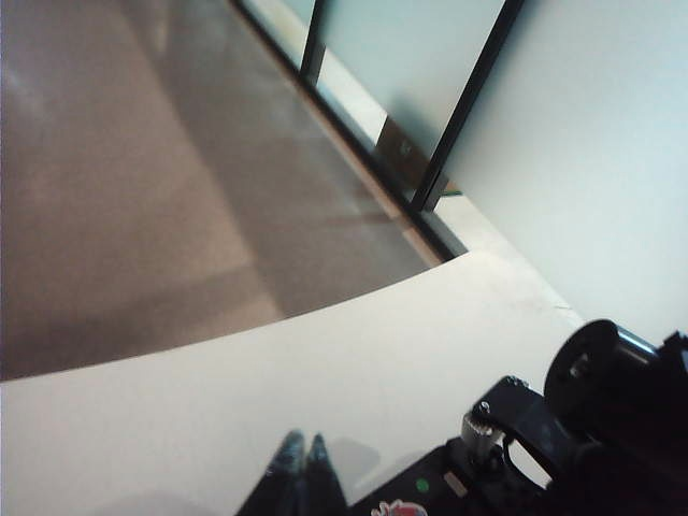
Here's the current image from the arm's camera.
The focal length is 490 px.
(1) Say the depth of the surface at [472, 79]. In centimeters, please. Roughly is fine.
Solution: 173 centimeters
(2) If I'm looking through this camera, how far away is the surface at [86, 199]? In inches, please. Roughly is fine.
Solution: 66 inches
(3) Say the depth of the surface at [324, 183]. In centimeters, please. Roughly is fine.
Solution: 215 centimeters
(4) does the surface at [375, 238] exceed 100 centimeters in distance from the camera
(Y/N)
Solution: Y
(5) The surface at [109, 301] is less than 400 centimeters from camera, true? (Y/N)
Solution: Y
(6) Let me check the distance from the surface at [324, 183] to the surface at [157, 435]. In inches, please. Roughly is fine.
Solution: 72 inches
